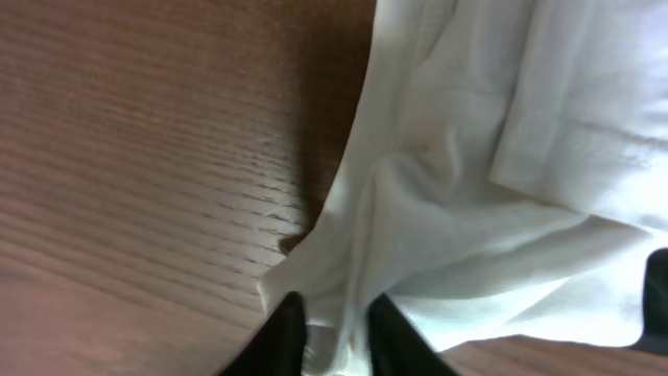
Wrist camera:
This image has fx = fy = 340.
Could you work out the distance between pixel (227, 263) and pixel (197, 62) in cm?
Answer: 7.5cm
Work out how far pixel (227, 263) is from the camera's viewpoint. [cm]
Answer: 13.4cm
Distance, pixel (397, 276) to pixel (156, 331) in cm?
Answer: 11.1cm
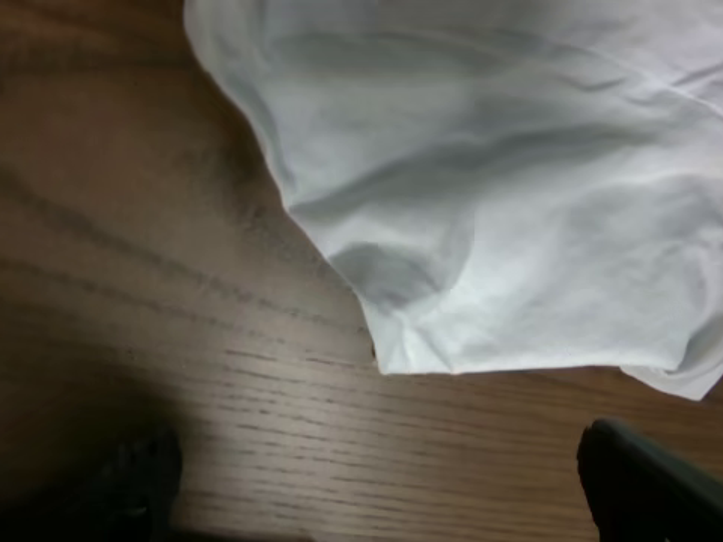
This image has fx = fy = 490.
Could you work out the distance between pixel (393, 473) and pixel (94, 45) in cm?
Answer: 19.1cm
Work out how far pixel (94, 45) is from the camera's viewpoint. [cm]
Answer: 15.0cm
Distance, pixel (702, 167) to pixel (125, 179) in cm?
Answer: 20.3cm
